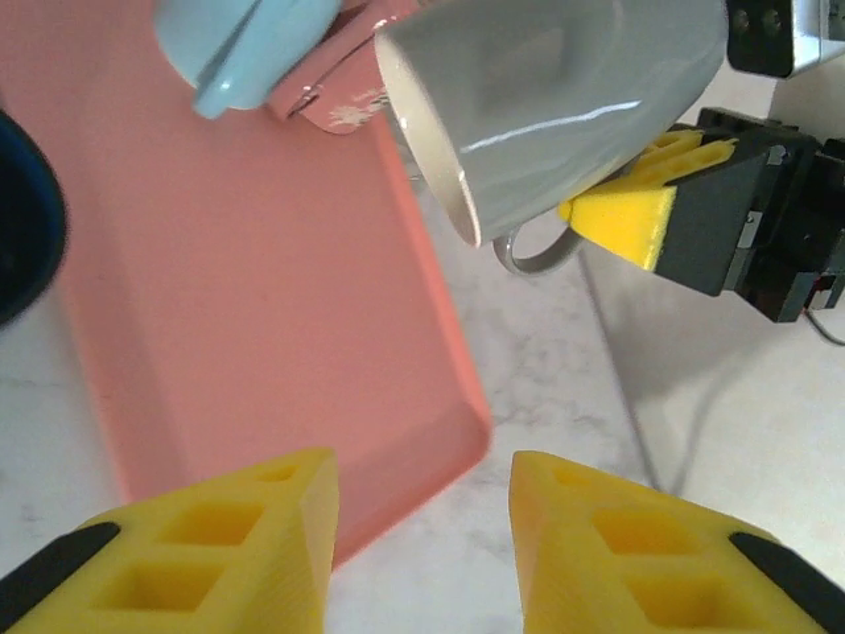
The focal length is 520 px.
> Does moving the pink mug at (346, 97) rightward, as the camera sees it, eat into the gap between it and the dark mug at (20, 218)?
no
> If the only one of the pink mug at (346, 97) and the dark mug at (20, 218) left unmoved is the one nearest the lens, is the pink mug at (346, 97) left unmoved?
no
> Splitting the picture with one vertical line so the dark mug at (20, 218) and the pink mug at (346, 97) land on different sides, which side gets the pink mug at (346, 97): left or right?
right
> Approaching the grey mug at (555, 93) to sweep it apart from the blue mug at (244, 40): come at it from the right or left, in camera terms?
left
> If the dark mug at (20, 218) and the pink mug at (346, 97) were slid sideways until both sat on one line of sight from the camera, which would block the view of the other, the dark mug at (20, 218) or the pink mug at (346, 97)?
the dark mug
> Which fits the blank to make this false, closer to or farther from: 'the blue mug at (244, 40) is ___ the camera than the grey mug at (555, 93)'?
closer to
